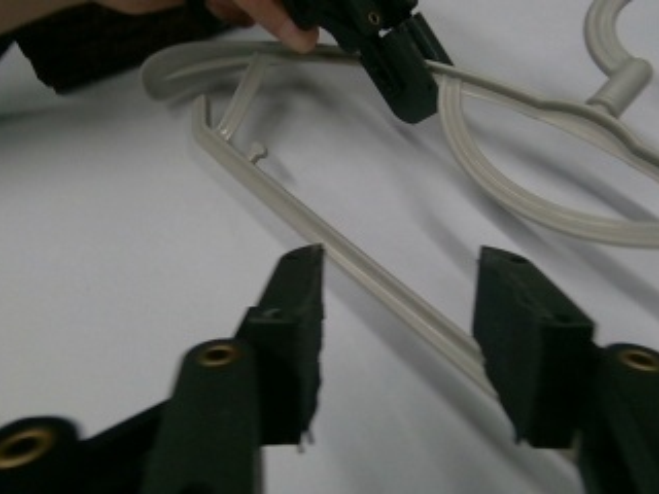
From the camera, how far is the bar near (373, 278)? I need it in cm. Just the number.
18.1

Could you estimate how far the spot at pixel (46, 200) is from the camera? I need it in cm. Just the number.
24.7

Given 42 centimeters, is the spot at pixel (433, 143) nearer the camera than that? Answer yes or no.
yes

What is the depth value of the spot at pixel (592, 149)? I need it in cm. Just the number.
20.8

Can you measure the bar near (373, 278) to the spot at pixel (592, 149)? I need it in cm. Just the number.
12.7

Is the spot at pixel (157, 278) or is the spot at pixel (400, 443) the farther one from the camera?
spot at pixel (157, 278)

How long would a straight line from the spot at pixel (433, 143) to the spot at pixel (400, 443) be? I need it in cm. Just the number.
14.7

